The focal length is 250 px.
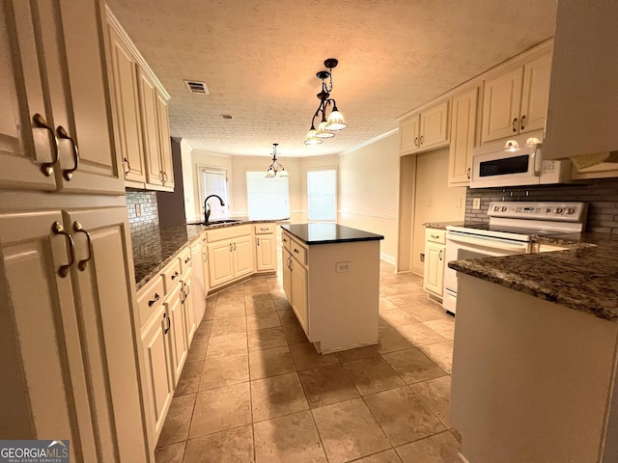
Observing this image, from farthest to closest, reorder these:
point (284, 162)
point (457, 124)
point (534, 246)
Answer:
point (284, 162), point (457, 124), point (534, 246)

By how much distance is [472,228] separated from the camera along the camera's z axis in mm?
2369

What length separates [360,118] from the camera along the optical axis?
355cm

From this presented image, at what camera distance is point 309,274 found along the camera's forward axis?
77.4 inches

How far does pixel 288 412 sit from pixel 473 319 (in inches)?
46.8

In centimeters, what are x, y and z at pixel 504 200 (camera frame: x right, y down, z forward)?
(202, -32, 256)

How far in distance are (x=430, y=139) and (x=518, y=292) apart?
2.83 m

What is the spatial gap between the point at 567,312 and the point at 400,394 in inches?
49.8

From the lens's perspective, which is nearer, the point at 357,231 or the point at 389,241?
the point at 357,231

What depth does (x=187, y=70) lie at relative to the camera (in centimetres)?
218

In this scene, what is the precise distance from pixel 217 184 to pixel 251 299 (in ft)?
11.9

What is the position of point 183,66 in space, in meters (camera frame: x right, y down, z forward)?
(-1.06, -1.41, 2.10)

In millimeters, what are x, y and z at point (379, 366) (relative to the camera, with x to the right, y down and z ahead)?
(542, 1029, 1888)

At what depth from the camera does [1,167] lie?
0.44 meters

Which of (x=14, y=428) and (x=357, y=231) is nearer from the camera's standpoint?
(x=14, y=428)

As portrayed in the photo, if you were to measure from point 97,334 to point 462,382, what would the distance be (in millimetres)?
1319

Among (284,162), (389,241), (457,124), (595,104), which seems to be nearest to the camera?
(595,104)

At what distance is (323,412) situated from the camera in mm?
1480

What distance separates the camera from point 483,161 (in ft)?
7.91

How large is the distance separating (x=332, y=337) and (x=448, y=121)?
270cm

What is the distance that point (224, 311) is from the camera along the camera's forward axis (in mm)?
2889

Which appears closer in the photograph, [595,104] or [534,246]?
[595,104]

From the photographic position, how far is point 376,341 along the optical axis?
218cm
